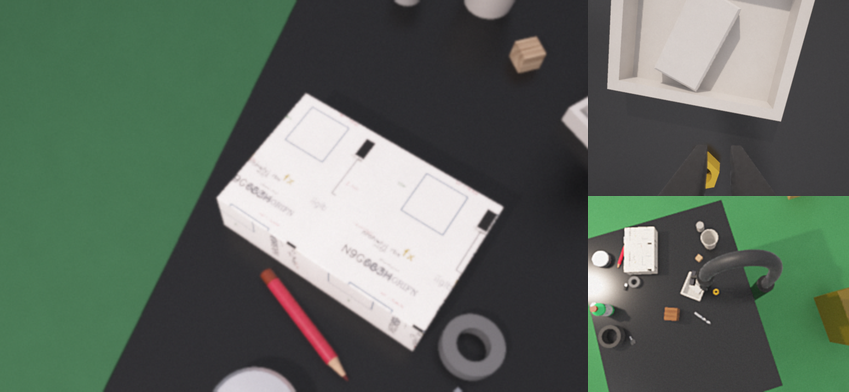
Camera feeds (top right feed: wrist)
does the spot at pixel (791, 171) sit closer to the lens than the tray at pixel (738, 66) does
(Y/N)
N

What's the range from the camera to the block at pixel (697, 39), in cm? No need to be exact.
13

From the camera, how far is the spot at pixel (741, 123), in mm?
164

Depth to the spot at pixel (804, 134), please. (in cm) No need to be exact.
16

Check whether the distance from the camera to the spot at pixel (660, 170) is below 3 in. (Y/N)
N

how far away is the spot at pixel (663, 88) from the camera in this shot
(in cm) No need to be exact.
14

